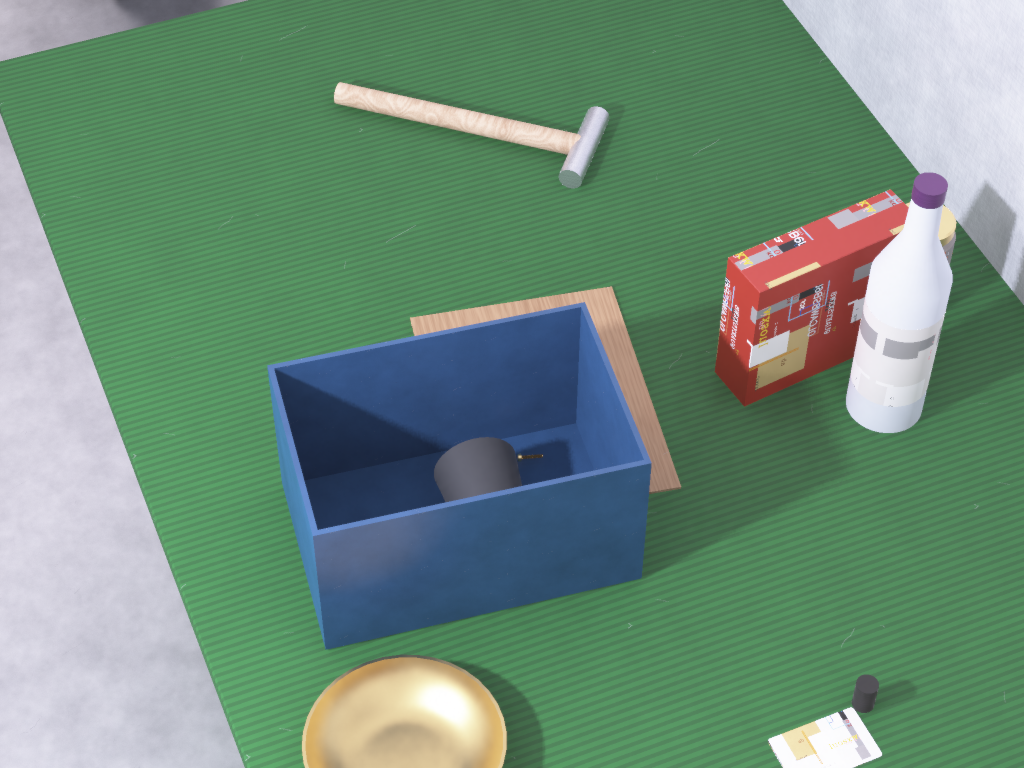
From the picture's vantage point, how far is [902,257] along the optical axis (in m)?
1.890

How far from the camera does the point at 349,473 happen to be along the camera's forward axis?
1998 millimetres

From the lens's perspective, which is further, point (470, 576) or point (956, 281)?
point (956, 281)

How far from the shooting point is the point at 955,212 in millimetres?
2239

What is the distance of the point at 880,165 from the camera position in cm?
229.9

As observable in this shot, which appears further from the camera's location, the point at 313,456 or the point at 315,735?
the point at 313,456

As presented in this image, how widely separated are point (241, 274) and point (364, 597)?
496mm

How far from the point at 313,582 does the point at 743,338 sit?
487 mm

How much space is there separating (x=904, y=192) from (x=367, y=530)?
0.829m

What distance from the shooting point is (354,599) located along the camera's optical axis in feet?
5.977

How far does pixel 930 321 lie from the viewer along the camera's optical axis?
1927 mm

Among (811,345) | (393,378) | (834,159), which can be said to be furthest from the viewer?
(834,159)

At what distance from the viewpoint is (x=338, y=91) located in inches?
92.22

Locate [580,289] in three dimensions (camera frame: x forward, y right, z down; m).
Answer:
(2.170, 0.072, -0.099)

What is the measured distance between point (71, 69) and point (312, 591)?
0.829m

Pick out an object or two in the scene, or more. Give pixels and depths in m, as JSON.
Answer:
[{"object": "bottle", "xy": [902, 317], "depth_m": 1.919}, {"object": "hammer", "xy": [489, 126], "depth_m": 2.307}]

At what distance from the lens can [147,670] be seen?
262.0cm

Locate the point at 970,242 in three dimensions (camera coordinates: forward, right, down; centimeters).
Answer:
(221.9, 49.3, -15.2)
